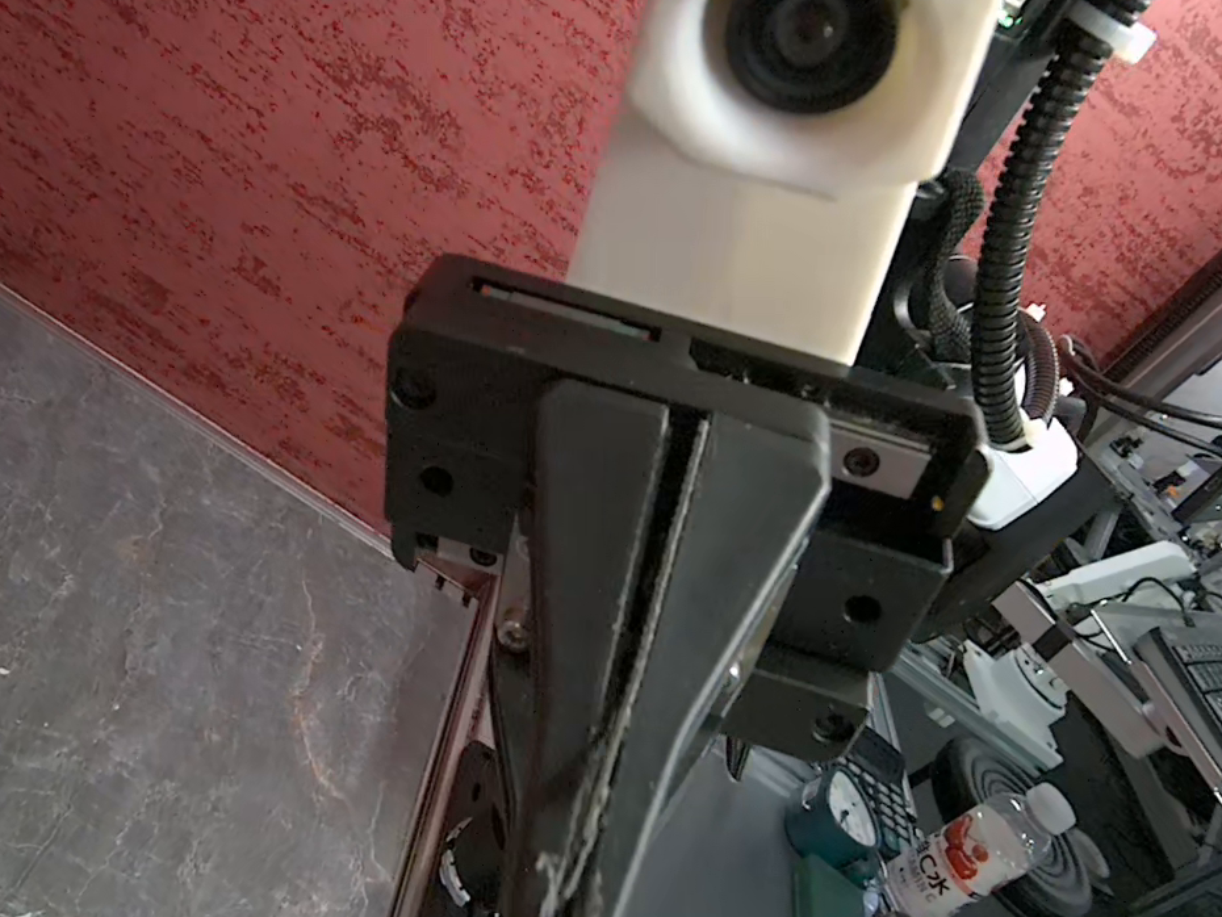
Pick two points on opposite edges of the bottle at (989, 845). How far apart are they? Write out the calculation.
True span: about 18.1 cm
Edge pixels: (896, 909), (1062, 795)
Span in the image = sqrt((1062 - 896)^2 + (909 - 795)^2) = 201 px
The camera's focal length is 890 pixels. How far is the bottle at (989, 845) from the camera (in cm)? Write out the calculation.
Distance from the camera = focal length * true span / span in the image = 890 * 18.1 / 201 = 80.1 cm
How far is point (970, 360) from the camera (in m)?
0.239
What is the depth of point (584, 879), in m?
0.103
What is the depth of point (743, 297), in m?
0.144
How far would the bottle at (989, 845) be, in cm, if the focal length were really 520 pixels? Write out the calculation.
Distance from the camera = focal length * true span / span in the image = 520 * 18.1 / 201 = 46.8 cm
